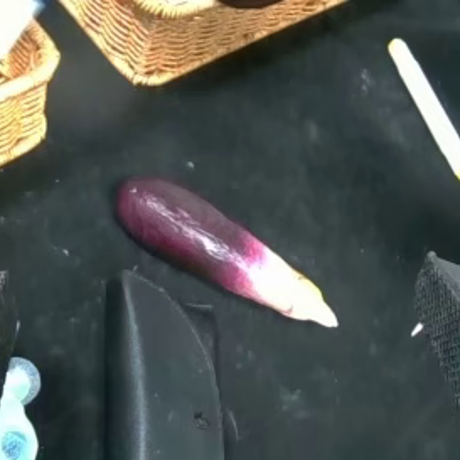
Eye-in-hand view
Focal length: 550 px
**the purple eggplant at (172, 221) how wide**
0.040 m

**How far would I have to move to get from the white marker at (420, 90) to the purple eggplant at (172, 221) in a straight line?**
0.320 m

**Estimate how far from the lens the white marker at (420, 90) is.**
0.508 m

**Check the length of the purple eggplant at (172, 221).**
0.153 m

